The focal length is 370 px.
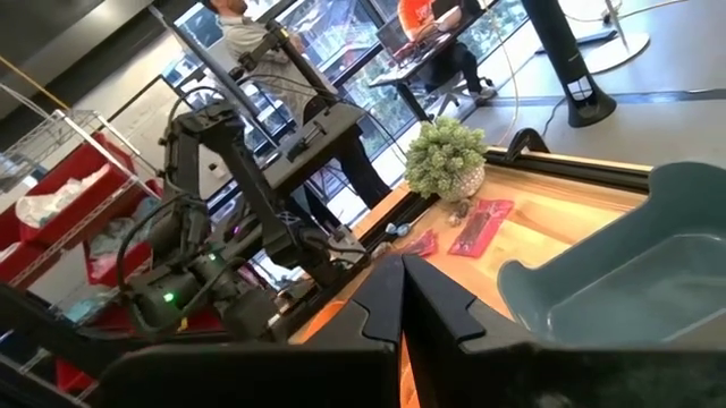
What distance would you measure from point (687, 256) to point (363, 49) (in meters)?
3.437

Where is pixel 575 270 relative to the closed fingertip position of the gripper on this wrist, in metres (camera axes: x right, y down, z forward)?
(0.196, 0.048, 0.260)

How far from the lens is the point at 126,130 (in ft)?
8.315

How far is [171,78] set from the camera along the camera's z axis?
2.758 m

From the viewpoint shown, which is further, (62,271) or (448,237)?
(62,271)

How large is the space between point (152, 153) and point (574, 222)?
274.4 cm

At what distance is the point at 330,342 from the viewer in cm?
5.7

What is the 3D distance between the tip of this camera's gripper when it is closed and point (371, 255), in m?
0.588

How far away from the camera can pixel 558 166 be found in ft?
1.795

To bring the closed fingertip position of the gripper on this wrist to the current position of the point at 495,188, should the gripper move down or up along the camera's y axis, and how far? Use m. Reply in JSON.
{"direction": "up", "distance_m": 0.045}

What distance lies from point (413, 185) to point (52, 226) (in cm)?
209.9

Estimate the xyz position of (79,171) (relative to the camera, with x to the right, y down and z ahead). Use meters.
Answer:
(-1.623, -0.183, 2.038)

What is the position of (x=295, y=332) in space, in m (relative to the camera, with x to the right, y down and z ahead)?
(-0.138, 0.236, 0.677)

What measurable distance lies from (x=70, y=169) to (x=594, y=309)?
8.349 ft

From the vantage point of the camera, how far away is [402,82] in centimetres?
231.0

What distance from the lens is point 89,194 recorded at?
1.896 m

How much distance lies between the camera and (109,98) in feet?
8.642

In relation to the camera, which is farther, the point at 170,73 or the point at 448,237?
the point at 170,73

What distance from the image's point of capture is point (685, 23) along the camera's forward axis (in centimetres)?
221.5

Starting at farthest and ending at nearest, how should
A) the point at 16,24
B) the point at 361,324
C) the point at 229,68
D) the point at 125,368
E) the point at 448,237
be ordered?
the point at 16,24, the point at 229,68, the point at 448,237, the point at 361,324, the point at 125,368

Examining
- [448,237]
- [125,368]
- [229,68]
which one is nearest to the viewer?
[125,368]

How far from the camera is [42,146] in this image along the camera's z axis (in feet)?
7.051

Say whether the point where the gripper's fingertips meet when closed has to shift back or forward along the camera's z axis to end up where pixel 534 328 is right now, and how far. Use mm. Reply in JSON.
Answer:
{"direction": "forward", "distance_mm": 237}

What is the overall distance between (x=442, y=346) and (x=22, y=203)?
2559mm

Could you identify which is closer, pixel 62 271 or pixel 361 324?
pixel 361 324

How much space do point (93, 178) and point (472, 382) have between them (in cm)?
240.9

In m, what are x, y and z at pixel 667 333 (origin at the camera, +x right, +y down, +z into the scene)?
(0.243, 0.106, 0.300)
